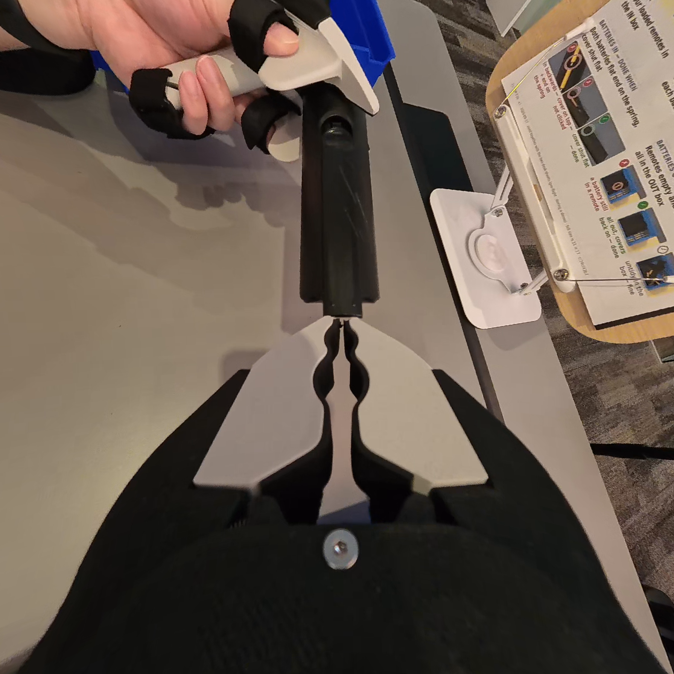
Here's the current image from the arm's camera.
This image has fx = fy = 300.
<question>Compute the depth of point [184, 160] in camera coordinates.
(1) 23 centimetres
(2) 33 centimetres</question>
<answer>2</answer>
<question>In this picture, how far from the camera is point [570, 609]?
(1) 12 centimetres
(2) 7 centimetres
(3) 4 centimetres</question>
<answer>3</answer>
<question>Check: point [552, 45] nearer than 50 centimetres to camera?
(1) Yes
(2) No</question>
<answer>1</answer>
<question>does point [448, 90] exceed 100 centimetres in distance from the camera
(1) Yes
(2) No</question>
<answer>2</answer>
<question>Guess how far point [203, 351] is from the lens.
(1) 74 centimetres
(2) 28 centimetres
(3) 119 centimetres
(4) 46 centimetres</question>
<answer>2</answer>
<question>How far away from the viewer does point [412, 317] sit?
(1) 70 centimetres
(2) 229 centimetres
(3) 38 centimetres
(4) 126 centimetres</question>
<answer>3</answer>
